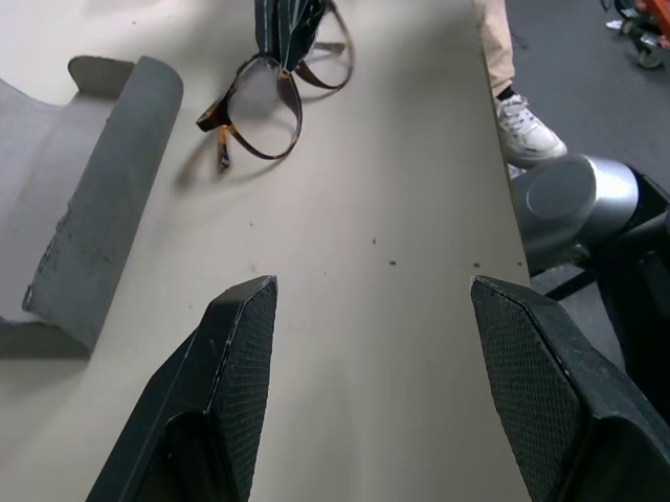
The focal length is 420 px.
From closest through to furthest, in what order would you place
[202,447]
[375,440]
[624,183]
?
1. [202,447]
2. [375,440]
3. [624,183]

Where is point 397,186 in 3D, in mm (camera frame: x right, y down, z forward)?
(30, -32, 200)

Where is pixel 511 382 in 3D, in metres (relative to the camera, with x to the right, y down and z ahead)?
(0.034, 0.025, 0.080)

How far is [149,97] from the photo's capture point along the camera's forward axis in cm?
20.5

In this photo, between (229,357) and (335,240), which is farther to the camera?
(335,240)

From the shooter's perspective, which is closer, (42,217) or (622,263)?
(42,217)

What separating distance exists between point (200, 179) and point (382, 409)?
0.140 meters

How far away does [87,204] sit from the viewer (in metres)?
0.160

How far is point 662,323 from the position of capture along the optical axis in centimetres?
27.9

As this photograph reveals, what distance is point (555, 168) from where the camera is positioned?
37.7 centimetres

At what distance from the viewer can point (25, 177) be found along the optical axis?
0.210m

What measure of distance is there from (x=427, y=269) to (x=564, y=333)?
0.105m

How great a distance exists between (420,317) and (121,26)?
290 millimetres

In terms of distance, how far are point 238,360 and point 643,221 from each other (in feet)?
1.232

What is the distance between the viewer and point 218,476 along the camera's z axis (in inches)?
2.54

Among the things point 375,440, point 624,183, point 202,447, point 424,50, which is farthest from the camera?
point 624,183

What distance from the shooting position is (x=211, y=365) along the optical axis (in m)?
0.066

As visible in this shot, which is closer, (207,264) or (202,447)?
(202,447)

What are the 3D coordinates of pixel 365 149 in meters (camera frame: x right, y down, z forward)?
(0.016, -0.054, 0.214)

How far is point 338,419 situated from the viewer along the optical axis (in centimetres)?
14.1

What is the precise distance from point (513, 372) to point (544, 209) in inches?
13.22

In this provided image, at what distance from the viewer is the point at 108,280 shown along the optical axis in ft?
0.553

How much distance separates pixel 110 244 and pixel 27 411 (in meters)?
0.068
